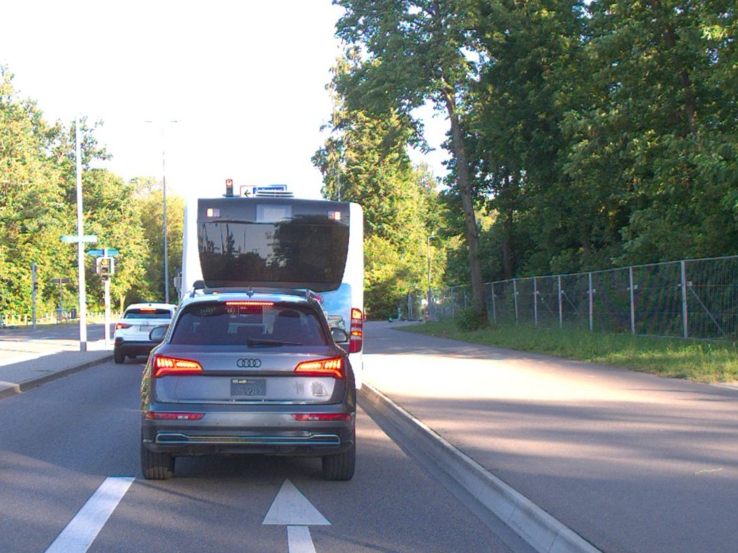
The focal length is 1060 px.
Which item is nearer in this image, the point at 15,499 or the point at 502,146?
the point at 15,499

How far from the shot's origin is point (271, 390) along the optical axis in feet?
28.5

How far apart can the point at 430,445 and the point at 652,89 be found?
2328 cm

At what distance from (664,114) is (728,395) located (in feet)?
60.6

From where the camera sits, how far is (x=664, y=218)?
30.5 m

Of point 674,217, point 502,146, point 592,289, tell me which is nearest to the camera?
point 674,217

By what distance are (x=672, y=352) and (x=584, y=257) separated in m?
16.0

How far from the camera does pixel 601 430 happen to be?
11129 mm

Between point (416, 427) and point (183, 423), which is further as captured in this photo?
point (416, 427)

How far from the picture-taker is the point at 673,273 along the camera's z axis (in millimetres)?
28970

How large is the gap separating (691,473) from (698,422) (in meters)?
3.25

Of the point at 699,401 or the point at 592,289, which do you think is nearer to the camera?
the point at 699,401

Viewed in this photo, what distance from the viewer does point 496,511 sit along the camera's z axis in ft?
26.0

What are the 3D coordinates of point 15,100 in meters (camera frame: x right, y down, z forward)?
(-22.00, -10.49, 64.80)

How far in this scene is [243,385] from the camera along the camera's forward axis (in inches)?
339

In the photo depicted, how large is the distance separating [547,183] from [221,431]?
35024 mm

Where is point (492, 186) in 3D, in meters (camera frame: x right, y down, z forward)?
(6.36, -4.41, 55.70)

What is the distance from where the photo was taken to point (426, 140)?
46.9 meters

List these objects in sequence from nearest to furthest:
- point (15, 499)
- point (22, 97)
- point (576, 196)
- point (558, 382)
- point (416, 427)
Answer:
point (15, 499) → point (416, 427) → point (558, 382) → point (576, 196) → point (22, 97)

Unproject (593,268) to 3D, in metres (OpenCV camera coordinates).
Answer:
(7.40, -0.26, 35.93)

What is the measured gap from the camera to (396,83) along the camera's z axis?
40.3 metres

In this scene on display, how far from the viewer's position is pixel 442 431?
11.4m

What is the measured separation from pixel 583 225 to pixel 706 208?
11004mm
